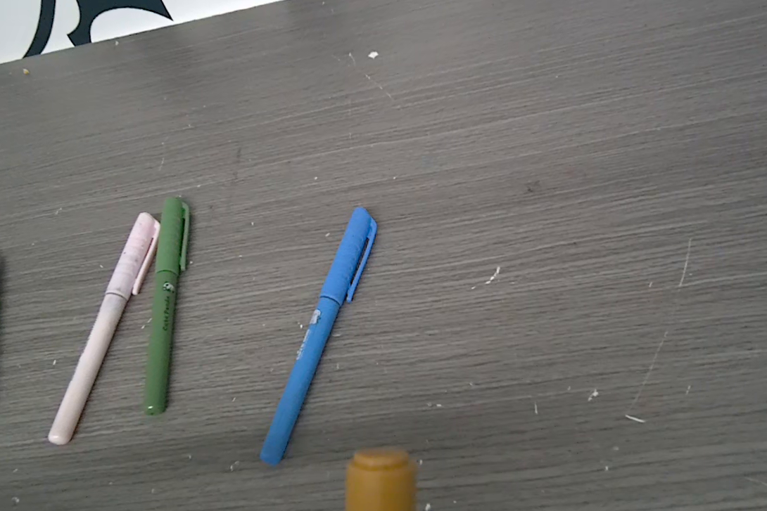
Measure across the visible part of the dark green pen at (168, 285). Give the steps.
True span ~ 13.5 cm
Edges: (157, 413), (176, 197)
Apparent span = sqrt((176 - 157)**2 + (413 - 197)**2) = 217 px
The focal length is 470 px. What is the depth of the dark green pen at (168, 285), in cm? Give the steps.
Depth = focal length * true span / apparent span = 470 * 13.5 / 217 = 29.2 cm
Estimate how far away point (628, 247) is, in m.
0.247
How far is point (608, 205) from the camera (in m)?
0.263
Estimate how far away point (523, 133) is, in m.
0.303
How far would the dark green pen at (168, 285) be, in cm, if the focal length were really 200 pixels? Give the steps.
Depth = focal length * true span / apparent span = 200 * 13.5 / 217 = 12.4 cm
